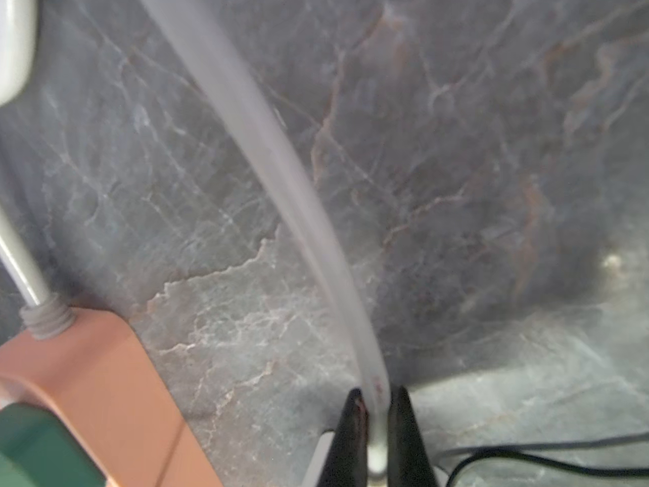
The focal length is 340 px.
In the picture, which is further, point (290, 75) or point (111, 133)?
point (111, 133)

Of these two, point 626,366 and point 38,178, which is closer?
point 626,366

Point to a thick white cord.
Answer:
(293, 174)

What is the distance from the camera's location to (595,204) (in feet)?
0.183

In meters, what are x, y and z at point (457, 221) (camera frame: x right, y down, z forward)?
(0.029, -0.004, 0.069)

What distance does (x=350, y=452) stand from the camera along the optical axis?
7.9 cm

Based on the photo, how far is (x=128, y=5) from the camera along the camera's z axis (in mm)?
79

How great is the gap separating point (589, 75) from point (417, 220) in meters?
0.039

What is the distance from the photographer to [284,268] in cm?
9.8

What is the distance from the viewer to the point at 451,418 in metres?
0.099

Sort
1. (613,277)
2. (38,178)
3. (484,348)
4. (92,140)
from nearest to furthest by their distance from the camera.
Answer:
(613,277) → (484,348) → (92,140) → (38,178)

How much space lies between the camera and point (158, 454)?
16.0cm

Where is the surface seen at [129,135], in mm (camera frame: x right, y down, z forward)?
(-52, -28, 99)

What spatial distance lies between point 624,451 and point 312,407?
3.59 inches

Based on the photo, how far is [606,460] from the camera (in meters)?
0.082

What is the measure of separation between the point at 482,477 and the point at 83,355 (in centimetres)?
14.1

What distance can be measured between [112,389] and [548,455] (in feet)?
0.488

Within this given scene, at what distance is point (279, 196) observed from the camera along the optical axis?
0.086 meters
